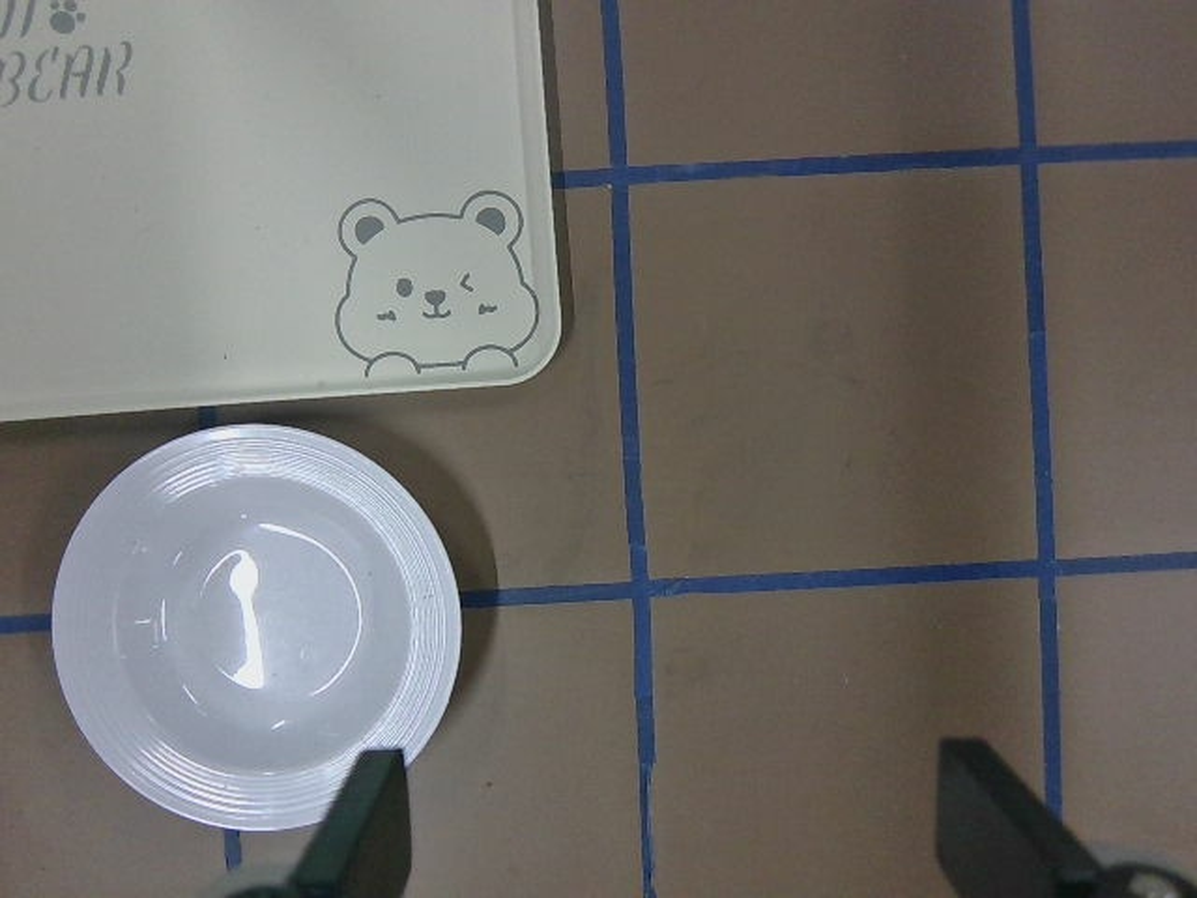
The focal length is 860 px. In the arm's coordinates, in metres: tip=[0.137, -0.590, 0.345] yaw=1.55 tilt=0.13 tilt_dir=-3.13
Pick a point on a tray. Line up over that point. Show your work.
Tray: pixel (268, 197)
Going straight down, the gripper lands at: (628, 570)
Error right in the picture ≈ -0.203 m
Error up in the picture ≈ 0.216 m
Picture right, in the arm's axes = (cos(yaw), sin(yaw)) = (cos(1.55), sin(1.55)) = (0.021, 1.000)
Picture up, in the arm's axes = (-sin(yaw), cos(yaw)) = (-1.000, 0.021)
Move = error right × picture right + error up × picture up = -0.203 × (0.021, 1.000) + 0.216 × (-1.000, 0.021) = (-0.220, -0.198) m
Goal = tip + move = (0.137, -0.590) + (-0.220, -0.198) = (-0.083, -0.788) m
Distance to move = √((-0.220)² + (-0.198)²) = 0.296 m
Lined up before moving (within 0.02 m)? 0.296 ≥ 0.02, so no
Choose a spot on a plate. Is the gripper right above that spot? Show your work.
Plate: pixel (259, 612)
Going straight down, the gripper lands at: (628, 570)
Error right in the picture ≈ -0.213 m
Error up in the picture ≈ -0.021 m
Picture right, in the arm's axes = (cos(yaw), sin(yaw)) = (cos(1.55), sin(1.55)) = (0.021, 1.000)
Picture up, in the arm's axes = (-sin(yaw), cos(yaw)) = (-1.000, 0.021)
Move = error right × picture right + error up × picture up = -0.213 × (0.021, 1.000) + (-0.021) × (-1.000, 0.021) = (0.017, -0.213) m
Goal = tip + move = (0.137, -0.590) + (0.017, -0.213) = (0.154, -0.803) m
Distance to move = √(0.017² + (-0.213)²) = 0.214 m
Lined up (within 0.02 m)? 0.214 ≥ 0.02, so no
